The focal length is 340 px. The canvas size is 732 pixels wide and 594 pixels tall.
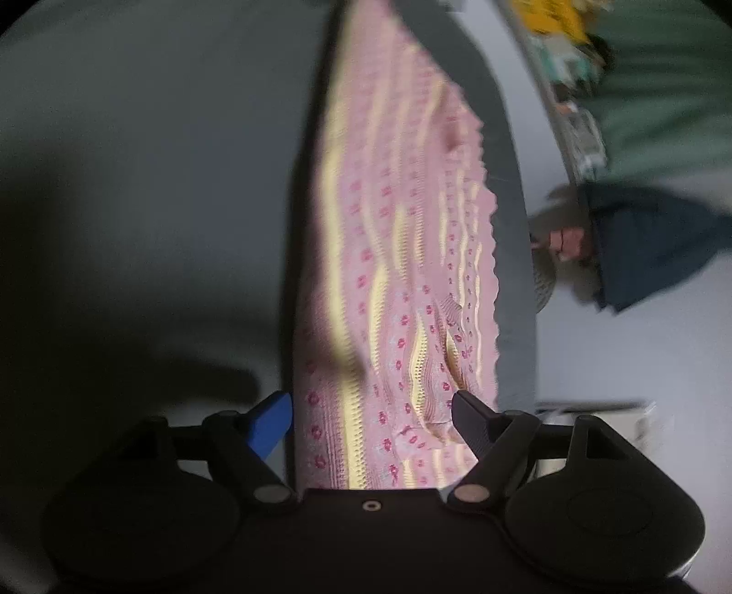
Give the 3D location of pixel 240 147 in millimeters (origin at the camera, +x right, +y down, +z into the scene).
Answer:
(-82, -105, 182)

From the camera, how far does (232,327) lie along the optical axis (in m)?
0.176

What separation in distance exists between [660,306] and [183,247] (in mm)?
1794

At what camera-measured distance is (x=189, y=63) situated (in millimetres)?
146

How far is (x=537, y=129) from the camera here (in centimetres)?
94.1

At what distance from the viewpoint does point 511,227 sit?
61.6 centimetres

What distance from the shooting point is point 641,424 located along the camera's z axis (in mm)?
1159

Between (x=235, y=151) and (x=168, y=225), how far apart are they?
2.59 inches

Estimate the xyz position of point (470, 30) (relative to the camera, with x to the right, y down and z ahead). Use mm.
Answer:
(237, -699, 588)

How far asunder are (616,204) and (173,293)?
1484 millimetres

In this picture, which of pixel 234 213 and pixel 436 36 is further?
pixel 436 36

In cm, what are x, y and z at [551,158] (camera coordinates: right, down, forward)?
(69.0, -61.5, 108.8)

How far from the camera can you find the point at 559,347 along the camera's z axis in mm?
1532

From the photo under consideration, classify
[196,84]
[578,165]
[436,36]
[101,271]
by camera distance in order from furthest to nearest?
[578,165]
[436,36]
[196,84]
[101,271]

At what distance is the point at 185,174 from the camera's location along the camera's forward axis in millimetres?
155

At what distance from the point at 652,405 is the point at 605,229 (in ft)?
2.810

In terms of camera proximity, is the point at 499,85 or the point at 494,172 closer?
the point at 494,172

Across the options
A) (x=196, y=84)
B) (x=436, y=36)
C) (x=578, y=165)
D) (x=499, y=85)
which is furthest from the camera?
(x=578, y=165)

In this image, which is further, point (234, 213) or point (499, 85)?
point (499, 85)

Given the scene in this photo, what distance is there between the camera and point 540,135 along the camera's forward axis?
3.167ft

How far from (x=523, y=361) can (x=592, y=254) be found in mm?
967

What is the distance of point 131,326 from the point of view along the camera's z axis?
0.134m

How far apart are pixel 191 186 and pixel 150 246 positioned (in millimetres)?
42
